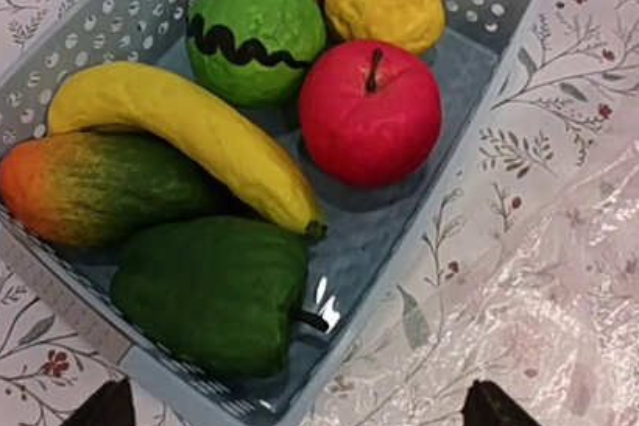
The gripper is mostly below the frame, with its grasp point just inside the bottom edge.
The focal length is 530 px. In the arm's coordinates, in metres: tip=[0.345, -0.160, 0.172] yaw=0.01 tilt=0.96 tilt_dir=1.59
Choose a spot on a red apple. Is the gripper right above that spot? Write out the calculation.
Red apple: pixel (370, 97)
Going straight down, the gripper lands at: (301, 414)
Offset right in the image ≈ 0.032 m
Offset up in the image ≈ 0.141 m
Image right, in the arm's axes = (cos(yaw), sin(yaw)) = (cos(0.01), sin(0.01)) = (1.000, 0.010)
Image up, in the arm's axes = (-sin(yaw), cos(yaw)) = (-0.010, 1.000)
Move = offset right × image right + offset up × image up = 0.032 × (1.000, 0.010) + 0.141 × (-0.010, 1.000) = (0.031, 0.141) m
Target = tip + move = (0.345, -0.160) + (0.031, 0.141) = (0.376, -0.019) m
Distance to move = √(0.031² + 0.141²) = 0.144 m
Lined up (within 0.02 m)? 0.144 ≥ 0.02, so no
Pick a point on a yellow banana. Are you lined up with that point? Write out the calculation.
Yellow banana: pixel (112, 94)
Going straight down, the gripper lands at: (301, 414)
Offset right in the image ≈ -0.093 m
Offset up in the image ≈ 0.143 m
Image right, in the arm's axes = (cos(yaw), sin(yaw)) = (cos(0.01), sin(0.01)) = (1.000, 0.010)
Image up, in the arm's axes = (-sin(yaw), cos(yaw)) = (-0.010, 1.000)
Move = offset right × image right + offset up × image up = -0.093 × (1.000, 0.010) + 0.143 × (-0.010, 1.000) = (-0.094, 0.142) m
Target = tip + move = (0.345, -0.160) + (-0.094, 0.142) = (0.251, -0.018) m
Distance to move = √((-0.094)² + 0.142²) = 0.170 m
Lined up (within 0.02 m)? 0.170 ≥ 0.02, so no
